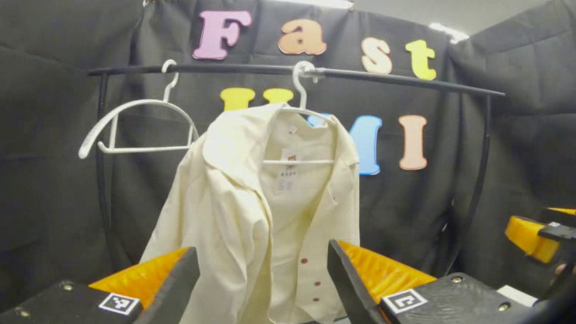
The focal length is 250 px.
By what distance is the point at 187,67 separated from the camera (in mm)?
417

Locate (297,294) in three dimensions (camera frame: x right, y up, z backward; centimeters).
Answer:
(3.3, -38.4, -54.9)

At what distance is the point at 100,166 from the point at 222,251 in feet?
1.453

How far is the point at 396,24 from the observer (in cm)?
117.1

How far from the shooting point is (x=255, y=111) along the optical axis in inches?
14.20

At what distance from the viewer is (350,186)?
1.557 feet

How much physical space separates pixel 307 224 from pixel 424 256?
117.6 cm

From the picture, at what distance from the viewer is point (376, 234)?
1.186m

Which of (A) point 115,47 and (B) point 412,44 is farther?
(B) point 412,44

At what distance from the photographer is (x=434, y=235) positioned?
1.239 m

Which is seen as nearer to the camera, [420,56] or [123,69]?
[123,69]

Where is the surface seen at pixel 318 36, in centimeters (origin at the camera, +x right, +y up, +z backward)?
(17.7, 73.8, -113.9)

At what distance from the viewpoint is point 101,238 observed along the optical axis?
86.6 cm

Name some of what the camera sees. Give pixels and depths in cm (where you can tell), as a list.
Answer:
- black rail [385, 78]: 42.2 cm
- cream button-up shirt [260, 221]: 28.7 cm
- empty white hanger [136, 124]

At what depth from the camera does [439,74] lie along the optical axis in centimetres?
118.3

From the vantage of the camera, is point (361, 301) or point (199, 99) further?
point (199, 99)

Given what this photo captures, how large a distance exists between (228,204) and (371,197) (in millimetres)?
1015

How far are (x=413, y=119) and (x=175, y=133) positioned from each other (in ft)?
3.864
